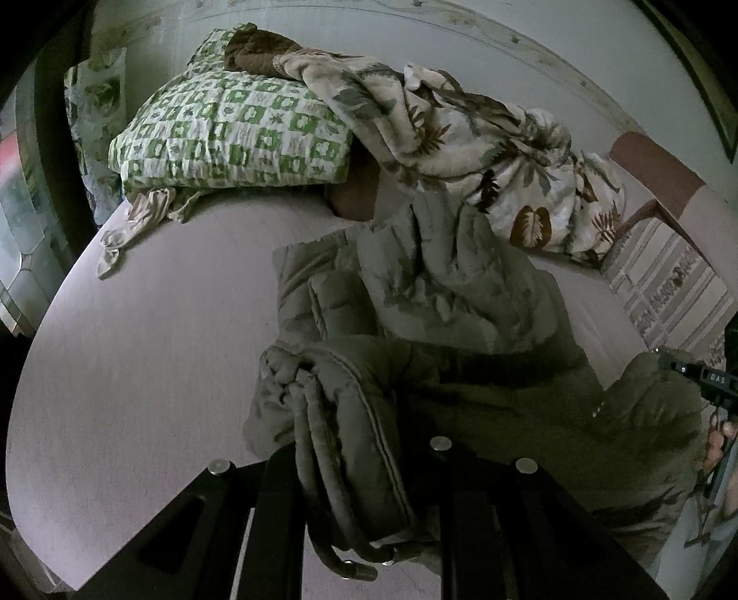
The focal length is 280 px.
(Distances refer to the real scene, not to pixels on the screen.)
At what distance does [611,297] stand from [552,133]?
0.504 metres

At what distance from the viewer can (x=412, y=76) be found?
0.499m

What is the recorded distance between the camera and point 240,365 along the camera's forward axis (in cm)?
29.9

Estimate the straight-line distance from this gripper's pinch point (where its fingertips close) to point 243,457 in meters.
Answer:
0.191

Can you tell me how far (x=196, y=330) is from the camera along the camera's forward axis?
0.312 m

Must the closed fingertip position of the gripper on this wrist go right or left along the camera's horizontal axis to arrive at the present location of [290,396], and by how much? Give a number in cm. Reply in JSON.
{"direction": "left", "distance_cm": 3.1}

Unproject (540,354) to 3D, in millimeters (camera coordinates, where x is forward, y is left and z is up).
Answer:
(318, -225, -50)

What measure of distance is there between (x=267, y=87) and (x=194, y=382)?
0.489 meters

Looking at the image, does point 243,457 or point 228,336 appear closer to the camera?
point 243,457

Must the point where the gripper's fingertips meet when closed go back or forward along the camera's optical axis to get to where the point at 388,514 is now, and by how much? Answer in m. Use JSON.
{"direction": "back", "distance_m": 0.063}

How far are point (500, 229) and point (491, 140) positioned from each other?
0.209 m

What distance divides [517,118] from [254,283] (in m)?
0.718

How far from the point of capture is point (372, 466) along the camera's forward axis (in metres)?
0.076

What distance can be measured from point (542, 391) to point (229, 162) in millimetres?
595

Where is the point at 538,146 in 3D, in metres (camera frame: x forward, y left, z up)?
(0.584, -0.481, 0.475)

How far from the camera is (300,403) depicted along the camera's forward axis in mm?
98

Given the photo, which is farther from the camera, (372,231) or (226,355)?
(372,231)

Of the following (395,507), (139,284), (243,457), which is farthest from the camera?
(139,284)

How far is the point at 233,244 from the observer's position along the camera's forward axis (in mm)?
418

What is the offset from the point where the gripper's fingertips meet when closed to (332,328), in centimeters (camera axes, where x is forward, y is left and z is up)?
(14.5, 3.3, 2.2)

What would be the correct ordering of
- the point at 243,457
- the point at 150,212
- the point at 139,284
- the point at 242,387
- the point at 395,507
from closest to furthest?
the point at 395,507
the point at 243,457
the point at 242,387
the point at 139,284
the point at 150,212

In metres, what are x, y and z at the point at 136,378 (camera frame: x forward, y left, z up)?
(0.251, 0.277, -0.075)

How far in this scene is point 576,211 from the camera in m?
0.551

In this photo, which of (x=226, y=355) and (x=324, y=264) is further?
(x=324, y=264)

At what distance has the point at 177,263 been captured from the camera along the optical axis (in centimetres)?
37.2

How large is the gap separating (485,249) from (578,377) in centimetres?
25.6

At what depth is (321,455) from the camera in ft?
0.254
